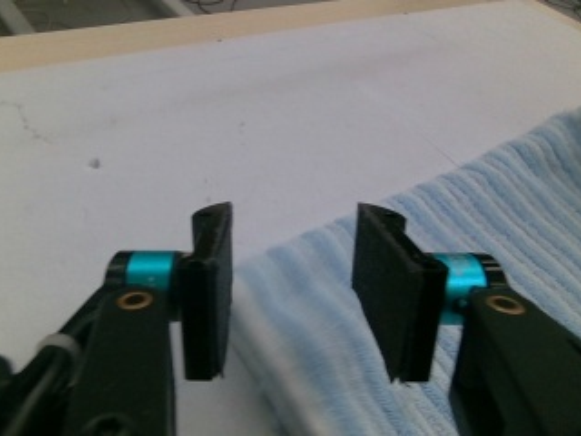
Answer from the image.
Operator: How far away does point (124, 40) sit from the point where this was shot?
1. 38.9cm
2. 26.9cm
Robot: 2.
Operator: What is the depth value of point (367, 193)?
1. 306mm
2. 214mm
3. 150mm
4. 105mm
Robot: 2.
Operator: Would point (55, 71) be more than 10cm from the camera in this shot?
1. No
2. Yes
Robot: 2.
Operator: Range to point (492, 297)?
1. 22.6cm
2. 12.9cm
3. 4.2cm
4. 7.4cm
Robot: 4.
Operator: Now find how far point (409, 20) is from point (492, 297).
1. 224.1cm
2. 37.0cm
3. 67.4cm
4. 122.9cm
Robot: 2.
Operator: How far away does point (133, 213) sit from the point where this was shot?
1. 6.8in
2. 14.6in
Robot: 1.
